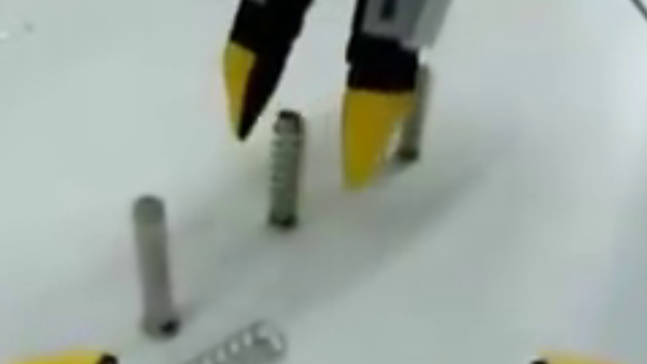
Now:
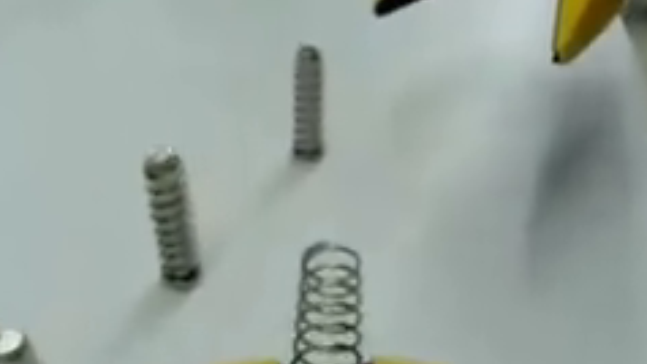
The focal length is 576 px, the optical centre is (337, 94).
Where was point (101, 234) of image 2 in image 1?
[222, 183]
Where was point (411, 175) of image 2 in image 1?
[489, 186]
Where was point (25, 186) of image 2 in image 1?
[163, 138]
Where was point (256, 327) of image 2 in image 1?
[334, 270]
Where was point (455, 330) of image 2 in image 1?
[493, 304]
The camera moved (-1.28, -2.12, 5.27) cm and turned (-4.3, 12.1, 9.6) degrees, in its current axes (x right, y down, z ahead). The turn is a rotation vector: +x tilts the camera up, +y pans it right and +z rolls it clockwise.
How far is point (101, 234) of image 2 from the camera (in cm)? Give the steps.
Same point in image 1: (222, 183)
Lens distortion: too large to triangulate
Estimated depth ~ 23.4 cm
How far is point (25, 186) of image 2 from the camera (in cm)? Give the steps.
Same point in image 1: (163, 138)
Lens distortion: too large to triangulate
Estimated depth ~ 26.2 cm
